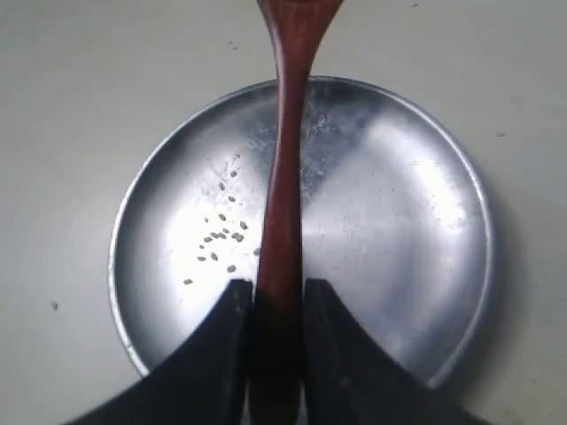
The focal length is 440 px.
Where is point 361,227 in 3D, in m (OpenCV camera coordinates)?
(0.043, 0.018, 0.236)

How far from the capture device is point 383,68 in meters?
0.30

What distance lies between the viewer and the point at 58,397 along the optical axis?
22.3cm

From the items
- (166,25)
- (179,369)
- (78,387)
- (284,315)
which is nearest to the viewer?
(179,369)

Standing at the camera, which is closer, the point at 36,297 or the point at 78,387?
the point at 78,387

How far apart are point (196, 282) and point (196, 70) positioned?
17.3 centimetres

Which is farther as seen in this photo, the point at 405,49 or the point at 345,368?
the point at 405,49

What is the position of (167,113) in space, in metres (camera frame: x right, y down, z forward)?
(-0.082, -0.058, 0.315)

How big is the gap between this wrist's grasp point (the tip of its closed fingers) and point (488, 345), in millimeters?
127

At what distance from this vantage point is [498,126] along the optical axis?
0.844 ft

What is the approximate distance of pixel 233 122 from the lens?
281 millimetres

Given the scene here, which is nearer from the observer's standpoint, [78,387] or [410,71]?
[78,387]

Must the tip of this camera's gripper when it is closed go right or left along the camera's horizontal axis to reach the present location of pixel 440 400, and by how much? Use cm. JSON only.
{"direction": "right", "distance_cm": 2.4}

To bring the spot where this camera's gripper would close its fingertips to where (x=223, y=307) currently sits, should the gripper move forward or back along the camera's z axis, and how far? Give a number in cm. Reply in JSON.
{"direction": "back", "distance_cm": 2.3}

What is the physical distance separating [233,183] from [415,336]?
0.13m

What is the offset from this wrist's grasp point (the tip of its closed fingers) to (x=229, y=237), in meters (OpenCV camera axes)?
(-0.029, -0.007, 0.127)

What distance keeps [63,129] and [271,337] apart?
28.5 cm

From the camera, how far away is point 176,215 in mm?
259

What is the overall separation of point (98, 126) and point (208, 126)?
0.316 feet

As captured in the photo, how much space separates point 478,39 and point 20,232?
32.6cm

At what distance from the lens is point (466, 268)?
20.7 cm

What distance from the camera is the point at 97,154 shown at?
1.004 feet

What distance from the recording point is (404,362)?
0.20 meters

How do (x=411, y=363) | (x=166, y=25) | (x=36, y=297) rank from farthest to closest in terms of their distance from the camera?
(x=166, y=25) → (x=36, y=297) → (x=411, y=363)

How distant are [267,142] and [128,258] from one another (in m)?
0.11

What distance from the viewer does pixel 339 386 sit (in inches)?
2.74

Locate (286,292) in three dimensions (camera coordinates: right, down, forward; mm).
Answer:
(1, 24, 107)
